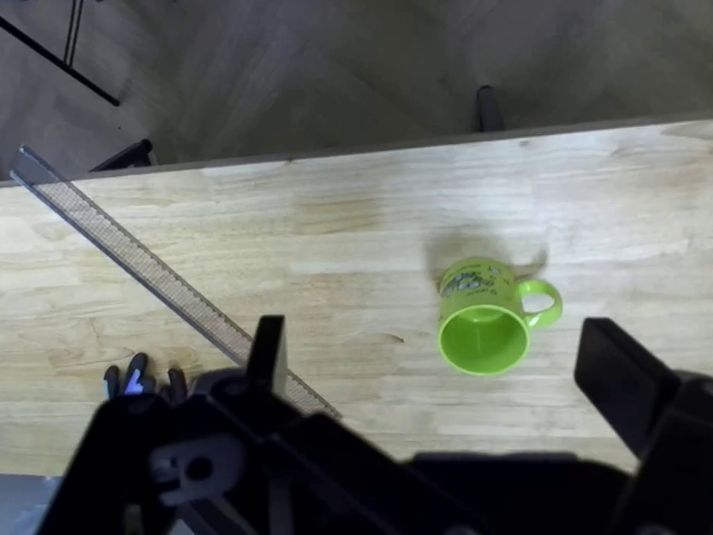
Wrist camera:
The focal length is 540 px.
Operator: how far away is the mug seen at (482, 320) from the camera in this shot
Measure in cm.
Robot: Depth: 61.3 cm.
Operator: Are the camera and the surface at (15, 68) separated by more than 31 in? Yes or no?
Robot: yes
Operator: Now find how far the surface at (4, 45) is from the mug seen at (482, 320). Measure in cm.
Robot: Roughly 133.9 cm in a straight line.
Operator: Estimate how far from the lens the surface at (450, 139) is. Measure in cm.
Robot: The depth is 54.0 cm.
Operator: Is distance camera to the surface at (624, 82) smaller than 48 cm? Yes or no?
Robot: no
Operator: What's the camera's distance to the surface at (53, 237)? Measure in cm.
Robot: Around 65.9 cm.
